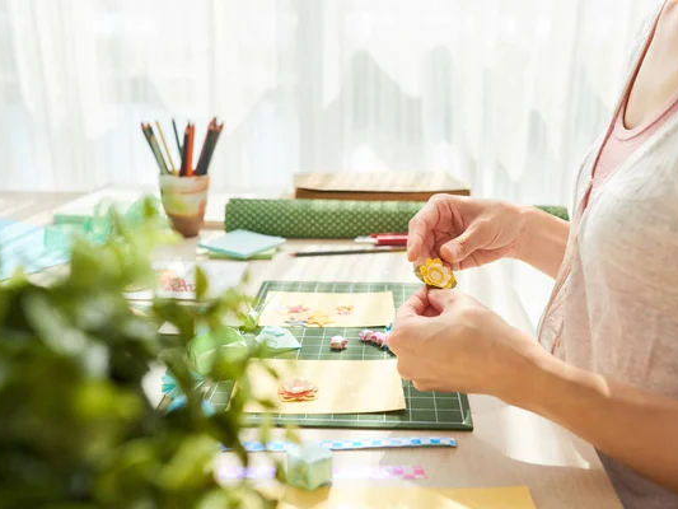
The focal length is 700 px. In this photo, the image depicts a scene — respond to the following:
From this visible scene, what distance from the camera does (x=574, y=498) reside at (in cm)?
60

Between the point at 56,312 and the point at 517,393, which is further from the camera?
the point at 517,393

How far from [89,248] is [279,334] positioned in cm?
62

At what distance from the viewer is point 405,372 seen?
69 cm

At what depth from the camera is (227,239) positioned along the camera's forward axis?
4.12 ft

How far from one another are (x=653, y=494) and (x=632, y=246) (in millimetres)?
253

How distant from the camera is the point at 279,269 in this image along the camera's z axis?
1.16m

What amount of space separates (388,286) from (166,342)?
778mm

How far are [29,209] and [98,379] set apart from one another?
1324mm

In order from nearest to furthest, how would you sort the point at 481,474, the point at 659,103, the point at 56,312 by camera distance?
the point at 56,312 → the point at 481,474 → the point at 659,103

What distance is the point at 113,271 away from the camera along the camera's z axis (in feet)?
0.90

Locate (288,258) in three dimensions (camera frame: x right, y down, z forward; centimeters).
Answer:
(-9, 1, 121)

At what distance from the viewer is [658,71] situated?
0.83 m

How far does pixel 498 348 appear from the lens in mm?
638

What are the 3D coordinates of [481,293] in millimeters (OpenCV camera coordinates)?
(220, 60, 1082)

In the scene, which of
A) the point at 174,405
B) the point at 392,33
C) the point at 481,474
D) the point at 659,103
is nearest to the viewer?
the point at 174,405

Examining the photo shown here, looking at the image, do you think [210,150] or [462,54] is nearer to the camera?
[210,150]

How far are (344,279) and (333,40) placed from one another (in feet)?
3.13

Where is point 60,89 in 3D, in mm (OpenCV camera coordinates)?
(-762, -451, 1941)

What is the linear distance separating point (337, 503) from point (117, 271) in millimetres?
378

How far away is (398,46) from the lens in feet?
6.12

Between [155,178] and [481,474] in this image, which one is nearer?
[481,474]

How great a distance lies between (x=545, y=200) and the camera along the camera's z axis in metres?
1.99
